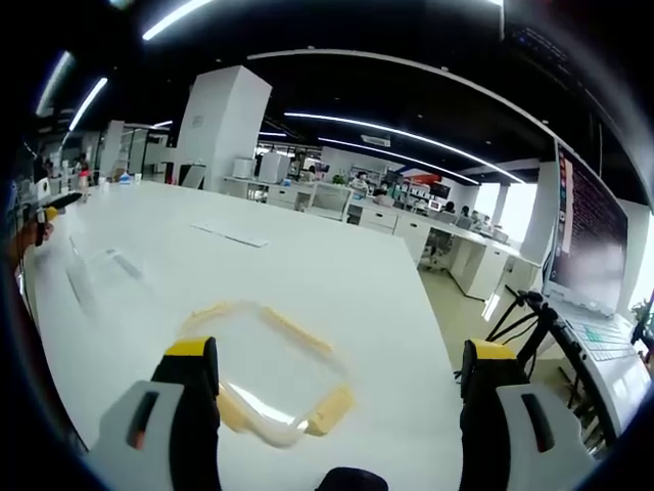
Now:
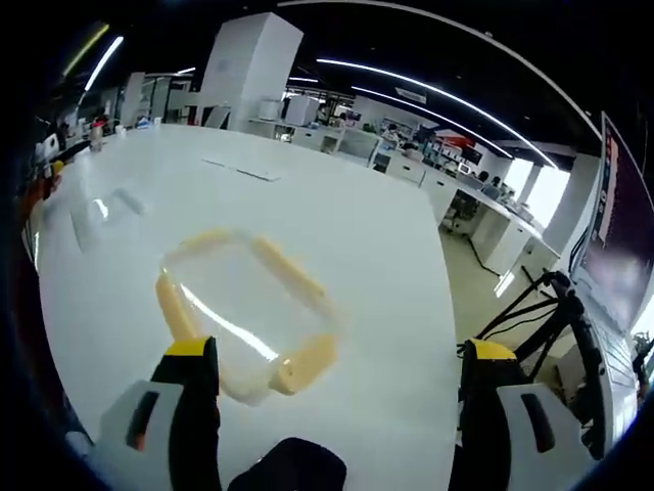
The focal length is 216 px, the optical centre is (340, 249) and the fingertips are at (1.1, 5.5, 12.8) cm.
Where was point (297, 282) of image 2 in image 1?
[306, 343]
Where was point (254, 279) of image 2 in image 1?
[268, 346]
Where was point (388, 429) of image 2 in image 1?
[407, 452]
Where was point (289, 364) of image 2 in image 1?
[318, 412]
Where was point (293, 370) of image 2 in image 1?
[323, 415]
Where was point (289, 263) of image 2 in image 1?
[296, 327]
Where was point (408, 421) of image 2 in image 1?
[424, 442]
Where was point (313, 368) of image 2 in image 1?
[336, 412]
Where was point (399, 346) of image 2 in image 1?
[403, 383]
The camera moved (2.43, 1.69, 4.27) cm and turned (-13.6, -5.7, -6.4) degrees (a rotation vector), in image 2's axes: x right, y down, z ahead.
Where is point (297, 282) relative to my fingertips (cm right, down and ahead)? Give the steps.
Same point in image 1: (306, 343)
Lens distortion: too large to triangulate
Depth ≈ 26.3 cm
Right of the camera = (x - centre x) · depth / focal length = (297 - 340) · 26.3 / 216 = -5.2 cm
Down from the camera = (y - centre y) · depth / focal length = (282 - 249) · 26.3 / 216 = 4.0 cm
Offset = (right, down, depth) - fingertips = (-5.2, 4.0, 26.3) - (1.1, 5.5, 12.8) = (-6.3, -1.5, 13.5) cm
Between the fingers? no
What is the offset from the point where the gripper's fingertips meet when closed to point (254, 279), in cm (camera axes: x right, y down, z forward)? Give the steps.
Same point in image 1: (268, 346)
Lens distortion: too large to triangulate
Depth ≈ 24.4 cm
Right of the camera ≈ -10.2 cm
Down from the camera ≈ 3.6 cm
Offset = (right, down, depth) - fingertips = (-10.2, 3.6, 24.4) - (1.1, 5.5, 12.8) = (-11.3, -1.9, 11.6) cm
Between the fingers? no
